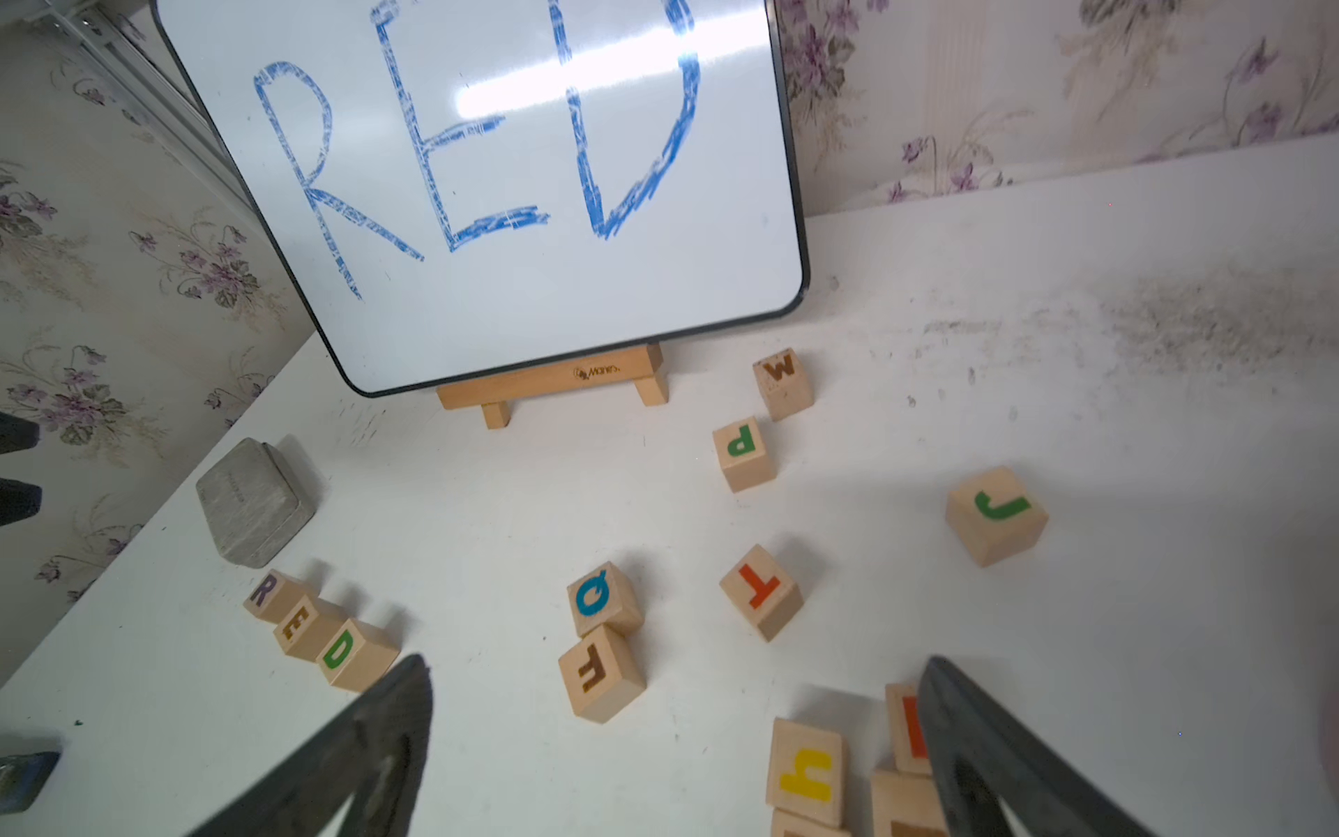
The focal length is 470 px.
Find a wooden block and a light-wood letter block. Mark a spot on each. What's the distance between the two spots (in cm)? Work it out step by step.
Wooden block: at (602, 678), depth: about 23.6 cm
Light-wood letter block: at (760, 585), depth: about 23.7 cm
Gap in the image plane: about 9.1 cm
Depth gap = 23.7 - 23.6 = 0.1 cm
Total distance = sqrt(gap in the image plane^2 + depth gap^2) = sqrt(9.1^2 + 0.1^2) = 9.1 cm
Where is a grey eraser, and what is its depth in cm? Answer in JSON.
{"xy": [253, 501], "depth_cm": 44.1}
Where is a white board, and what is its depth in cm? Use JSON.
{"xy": [518, 172], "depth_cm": 31.1}
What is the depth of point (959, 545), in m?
0.244
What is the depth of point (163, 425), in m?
0.611
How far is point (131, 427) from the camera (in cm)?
58.6
